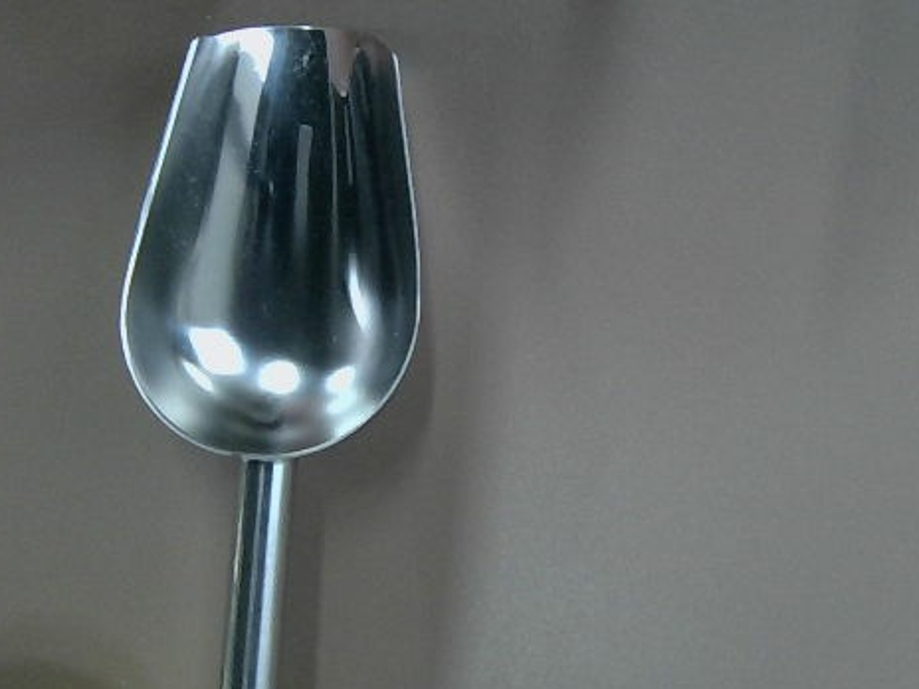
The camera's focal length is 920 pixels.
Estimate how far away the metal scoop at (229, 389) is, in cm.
29.3
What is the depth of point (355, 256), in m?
0.302
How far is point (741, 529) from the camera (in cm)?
33.4
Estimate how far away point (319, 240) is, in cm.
30.2
